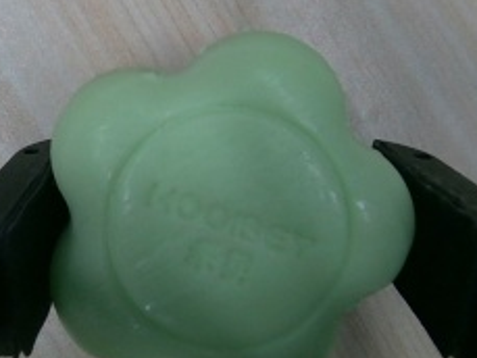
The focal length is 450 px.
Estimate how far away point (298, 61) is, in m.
0.070
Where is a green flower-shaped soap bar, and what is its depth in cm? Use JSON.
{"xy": [240, 229], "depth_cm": 6.5}
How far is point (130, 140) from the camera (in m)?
0.067
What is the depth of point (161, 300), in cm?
6.6
